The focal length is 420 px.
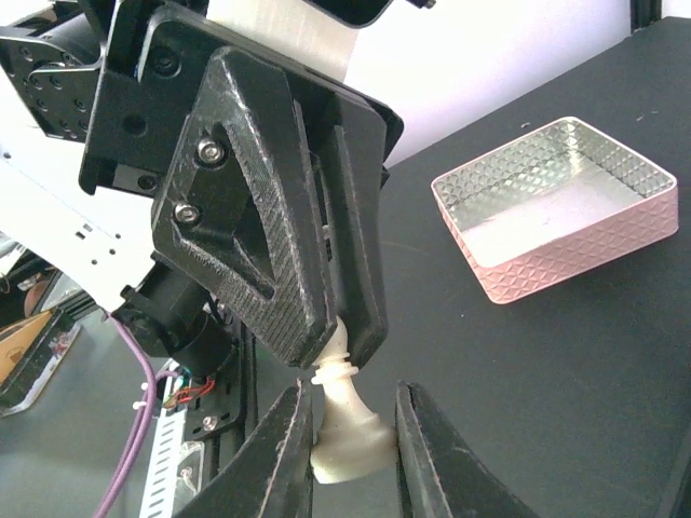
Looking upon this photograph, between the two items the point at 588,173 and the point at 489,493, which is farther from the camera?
the point at 588,173

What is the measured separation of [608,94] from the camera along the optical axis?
54.1cm

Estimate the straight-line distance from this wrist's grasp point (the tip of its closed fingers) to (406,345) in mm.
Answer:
320

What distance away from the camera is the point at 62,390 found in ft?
2.122

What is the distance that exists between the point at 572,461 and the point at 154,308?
1.194 ft

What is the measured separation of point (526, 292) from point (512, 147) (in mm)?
187

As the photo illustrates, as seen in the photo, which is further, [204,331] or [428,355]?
[204,331]

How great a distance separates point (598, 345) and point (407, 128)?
494mm

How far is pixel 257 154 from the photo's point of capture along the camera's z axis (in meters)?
0.097

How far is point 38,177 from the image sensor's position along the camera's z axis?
1.200ft

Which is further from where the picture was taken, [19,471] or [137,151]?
[19,471]

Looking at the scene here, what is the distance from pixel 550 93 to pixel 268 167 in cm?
64.3

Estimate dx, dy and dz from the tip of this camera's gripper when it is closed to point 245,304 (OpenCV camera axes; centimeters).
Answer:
(-2.6, -2.2, 0.7)

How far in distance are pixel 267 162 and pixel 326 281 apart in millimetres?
30

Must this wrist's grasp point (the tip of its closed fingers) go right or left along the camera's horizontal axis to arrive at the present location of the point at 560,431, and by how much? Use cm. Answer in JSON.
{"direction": "right", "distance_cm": 15.0}

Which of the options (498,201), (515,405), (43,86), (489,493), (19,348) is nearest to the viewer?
(489,493)

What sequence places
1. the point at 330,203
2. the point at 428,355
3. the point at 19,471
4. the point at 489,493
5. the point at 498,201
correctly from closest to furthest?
the point at 489,493, the point at 330,203, the point at 428,355, the point at 498,201, the point at 19,471

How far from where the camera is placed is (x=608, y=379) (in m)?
0.300

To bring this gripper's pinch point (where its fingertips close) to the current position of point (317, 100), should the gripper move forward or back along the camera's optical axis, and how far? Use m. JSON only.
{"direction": "forward", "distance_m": 0.031}

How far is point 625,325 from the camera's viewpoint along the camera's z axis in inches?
12.65

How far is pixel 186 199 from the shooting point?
0.122 m

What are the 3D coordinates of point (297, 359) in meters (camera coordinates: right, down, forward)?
(-0.009, 0.021, 0.089)

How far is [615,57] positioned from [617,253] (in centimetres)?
39.7

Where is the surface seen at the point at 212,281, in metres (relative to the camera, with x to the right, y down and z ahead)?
(-0.035, 0.006, 0.114)

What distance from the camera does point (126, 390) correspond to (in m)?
0.566

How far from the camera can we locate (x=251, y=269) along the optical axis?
0.372 feet

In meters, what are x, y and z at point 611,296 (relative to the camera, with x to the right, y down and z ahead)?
(0.222, 0.030, 0.344)
